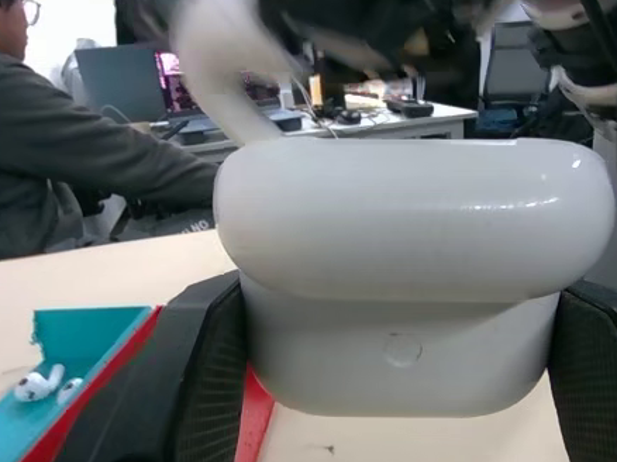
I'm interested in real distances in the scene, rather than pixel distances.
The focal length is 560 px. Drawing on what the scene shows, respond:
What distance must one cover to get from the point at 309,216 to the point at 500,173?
2.6 centimetres

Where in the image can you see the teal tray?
[78, 335]

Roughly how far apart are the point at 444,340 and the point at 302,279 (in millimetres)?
25

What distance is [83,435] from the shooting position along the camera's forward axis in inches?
2.49

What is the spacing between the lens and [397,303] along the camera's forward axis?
0.082 m

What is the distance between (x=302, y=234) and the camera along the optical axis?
7.3 centimetres

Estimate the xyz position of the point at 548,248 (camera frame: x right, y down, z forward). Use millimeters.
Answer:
(31, 2, 69)

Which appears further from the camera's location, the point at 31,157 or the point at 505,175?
the point at 31,157

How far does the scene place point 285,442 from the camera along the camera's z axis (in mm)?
271

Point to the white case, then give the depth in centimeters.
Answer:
(416, 217), 7.1 centimeters

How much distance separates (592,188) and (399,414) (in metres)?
0.048

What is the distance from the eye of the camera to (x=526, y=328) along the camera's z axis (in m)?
0.083

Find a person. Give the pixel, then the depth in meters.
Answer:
(9,166), 0.927 meters

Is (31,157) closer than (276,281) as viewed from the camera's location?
No

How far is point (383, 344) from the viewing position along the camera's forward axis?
0.281 ft

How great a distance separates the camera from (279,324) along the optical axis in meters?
0.090

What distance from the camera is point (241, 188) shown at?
77 millimetres

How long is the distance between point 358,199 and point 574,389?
0.045m

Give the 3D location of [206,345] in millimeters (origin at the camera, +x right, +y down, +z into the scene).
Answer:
(-14, 15, 76)
